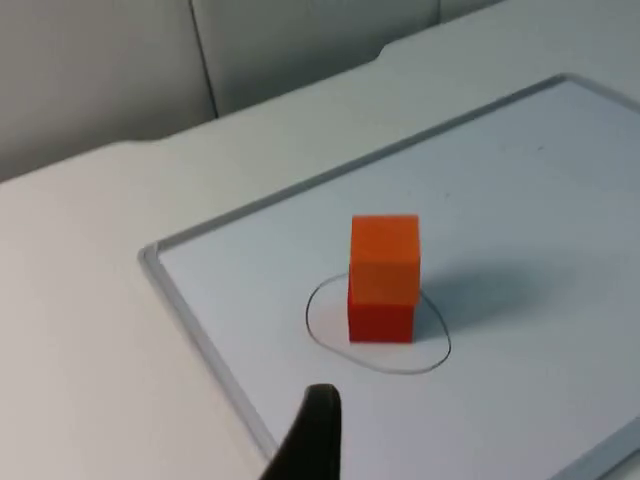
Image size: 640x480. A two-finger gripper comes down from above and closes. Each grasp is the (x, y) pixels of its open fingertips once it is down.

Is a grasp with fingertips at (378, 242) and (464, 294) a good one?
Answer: No

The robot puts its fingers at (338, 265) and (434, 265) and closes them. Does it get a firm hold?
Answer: Yes

